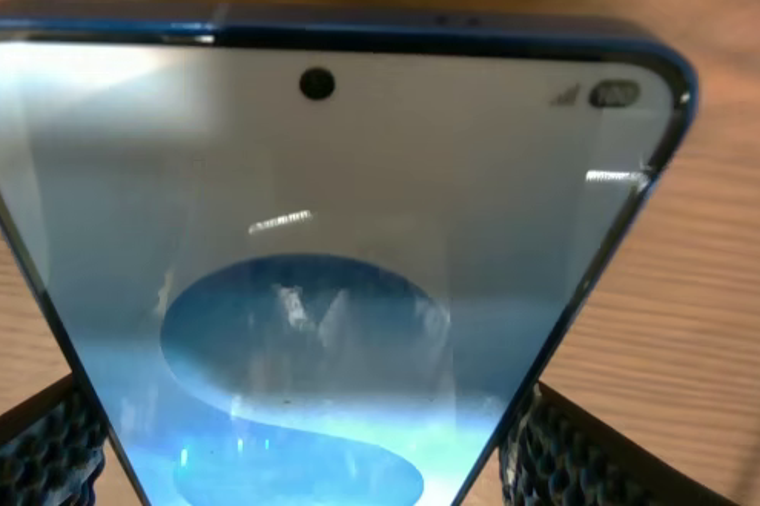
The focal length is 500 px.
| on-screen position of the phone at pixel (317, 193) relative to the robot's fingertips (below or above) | above |
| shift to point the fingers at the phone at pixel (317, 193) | right by 0.1 inches and up by 2.0 inches |
